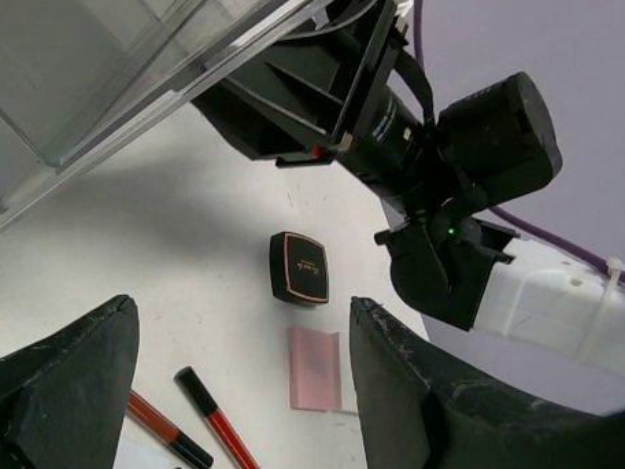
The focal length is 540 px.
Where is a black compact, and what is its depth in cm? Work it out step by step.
Pixel: (296, 257)
Opposite edges: (299, 235), (299, 303)
Size in the image = 303 - 235 = 68 px
Actual size ≈ 6.8 cm
Distance from the camera = focal length × actual size / size in the image = 540 × 6.8 / 68 = 54.0 cm
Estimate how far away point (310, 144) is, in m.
0.290
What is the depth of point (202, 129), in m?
0.496
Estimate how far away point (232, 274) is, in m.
0.473
